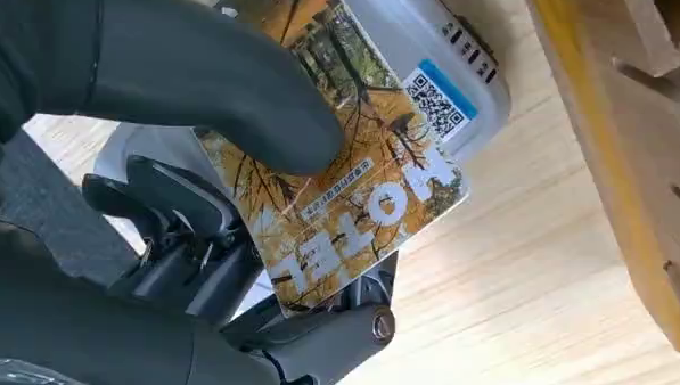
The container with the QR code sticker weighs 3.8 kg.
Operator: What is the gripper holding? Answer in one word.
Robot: Card
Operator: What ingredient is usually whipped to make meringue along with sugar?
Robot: Egg whites
Operator: i need the depth for the point at x=525, y=243
Robot: 19.6 centimetres
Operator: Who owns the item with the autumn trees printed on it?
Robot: Can't tell from the photo
Operator: what depth is the spot near x=420, y=41 at
Robot: 14.4 centimetres
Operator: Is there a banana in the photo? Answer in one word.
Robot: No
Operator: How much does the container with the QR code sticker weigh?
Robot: 3.8 kg
Operator: What's the camera depth reading for the point at x=530, y=178?
Robot: 18.5 centimetres
